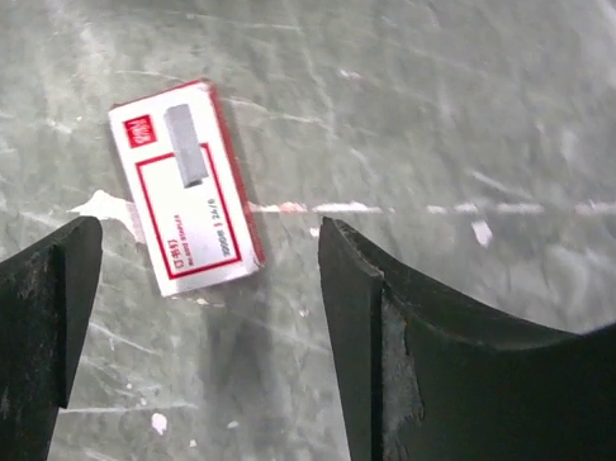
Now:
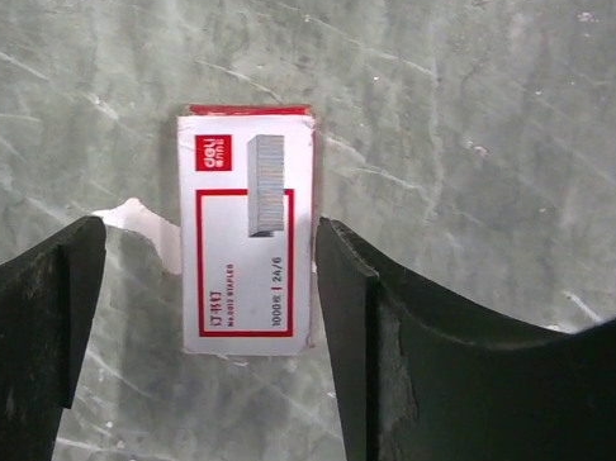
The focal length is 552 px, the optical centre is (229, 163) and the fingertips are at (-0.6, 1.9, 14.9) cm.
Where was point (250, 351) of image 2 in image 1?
[213, 281]
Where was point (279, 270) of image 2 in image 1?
[215, 209]
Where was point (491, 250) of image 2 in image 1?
[392, 153]
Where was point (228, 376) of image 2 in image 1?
[212, 318]
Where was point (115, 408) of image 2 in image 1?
[130, 370]
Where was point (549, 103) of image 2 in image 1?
[396, 23]
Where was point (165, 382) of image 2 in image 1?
[163, 336]
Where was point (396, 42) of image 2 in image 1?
[261, 13]
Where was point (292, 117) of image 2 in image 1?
[190, 87]
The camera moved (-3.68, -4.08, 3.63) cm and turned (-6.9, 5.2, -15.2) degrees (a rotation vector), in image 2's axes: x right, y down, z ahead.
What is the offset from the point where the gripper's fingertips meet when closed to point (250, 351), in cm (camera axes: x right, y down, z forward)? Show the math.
In image 1: (213, 281)
Lens distortion: small
Corrected for the turn = (213, 281) rotated by (6.9, -5.2, 15.2) degrees = (142, 200)
Parallax in y = 200 - 351 = -151 px
Pixels from centre = 200 - 163 = 37 px
Depth = (focal length * move down - pixels from centre * move ahead) / parallax = (552 * (-4.08) - 37 * 3.63) / (-151) = (-2252.16 - 134.31) / (-151) = -2386.47 / (-151) = 15.8 cm
Right of the camera = (x - centre x) * depth / focal length = (250 - 229) * 15.8 / 552 = 0.6 cm
Down from the camera = (y - centre y) * depth / focal length = (351 - 163) * 15.8 / 552 = 5.4 cm
From the fingertips = (right, down, depth) - fingertips = (0.6, 5.4, 15.8) - (-0.6, 1.9, 14.9) = (1.2, 3.5, 0.9) cm
Between the fingers? no
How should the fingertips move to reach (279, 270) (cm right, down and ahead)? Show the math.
In image 1: (215, 209)
Lens distortion: small
Corrected for the turn = (215, 209) rotated by (6.9, -5.2, 15.2) degrees = (162, 131)
Parallax in y = 131 - 270 = -139 px
Pixels from centre = 131 - 163 = -32 px
Depth = (focal length * move down - pixels from centre * move ahead) / parallax = (552 * (-4.08) - (-32) * 3.63) / (-139) = (-2252.16 - (-116.16)) / (-139) = -2136 / (-139) = 15.4 cm
Right of the camera = (x - centre x) * depth / focal length = (279 - 229) * 15.4 / 552 = 1.4 cm
Down from the camera = (y - centre y) * depth / focal length = (270 - 163) * 15.4 / 552 = 3.0 cm
From the fingertips = (right, down, depth) - fingertips = (1.4, 3.0, 15.4) - (-0.6, 1.9, 14.9) = (2.0, 1.1, 0.5) cm
Between the fingers? maybe
